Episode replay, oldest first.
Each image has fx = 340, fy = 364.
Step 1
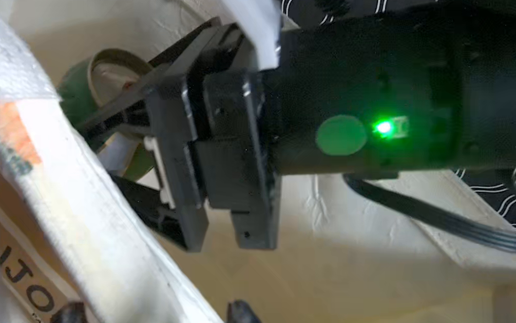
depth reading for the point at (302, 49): 13.3 cm
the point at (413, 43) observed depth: 12.7 cm
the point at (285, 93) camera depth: 13.1 cm
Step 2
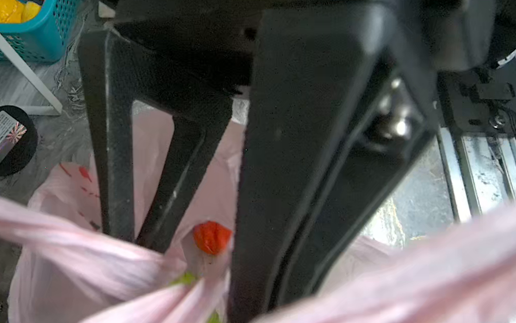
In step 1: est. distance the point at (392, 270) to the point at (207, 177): 17.5 cm
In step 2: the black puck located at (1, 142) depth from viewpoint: 33.8 cm
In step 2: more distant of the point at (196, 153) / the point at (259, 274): the point at (196, 153)
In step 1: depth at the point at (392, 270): 25.4 cm
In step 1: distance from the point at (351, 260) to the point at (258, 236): 14.5 cm
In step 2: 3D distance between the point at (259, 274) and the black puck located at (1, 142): 39.6 cm
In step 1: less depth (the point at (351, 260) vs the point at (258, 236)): the point at (258, 236)
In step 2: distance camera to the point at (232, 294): 8.1 cm
